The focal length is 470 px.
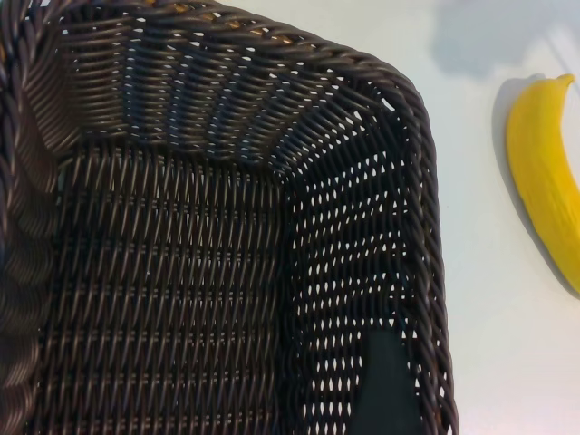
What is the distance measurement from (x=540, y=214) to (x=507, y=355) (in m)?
0.128

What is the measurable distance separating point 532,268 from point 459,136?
14.3cm

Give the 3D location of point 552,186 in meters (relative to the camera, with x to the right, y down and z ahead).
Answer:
(0.223, -0.017, 0.410)

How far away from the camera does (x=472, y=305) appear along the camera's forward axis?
1.317 ft

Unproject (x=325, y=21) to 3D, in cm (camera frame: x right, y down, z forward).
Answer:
(2.5, -15.1, 38.4)

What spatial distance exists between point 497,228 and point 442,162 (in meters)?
0.082

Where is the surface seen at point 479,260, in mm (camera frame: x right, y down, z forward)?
(163, 49, 415)

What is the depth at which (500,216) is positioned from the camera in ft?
1.436

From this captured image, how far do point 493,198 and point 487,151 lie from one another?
0.045 m

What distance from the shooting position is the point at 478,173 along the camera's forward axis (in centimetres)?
43.6

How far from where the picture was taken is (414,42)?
1.404 feet

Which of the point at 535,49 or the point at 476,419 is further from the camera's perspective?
the point at 535,49

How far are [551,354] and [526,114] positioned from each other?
22.3 cm

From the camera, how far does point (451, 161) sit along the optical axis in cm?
42.2

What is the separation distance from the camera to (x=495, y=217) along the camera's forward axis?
434 millimetres

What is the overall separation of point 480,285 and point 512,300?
3.9 cm

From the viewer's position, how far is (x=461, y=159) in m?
0.429

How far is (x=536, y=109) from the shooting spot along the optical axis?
1.420 feet

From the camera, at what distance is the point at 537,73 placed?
0.504 m
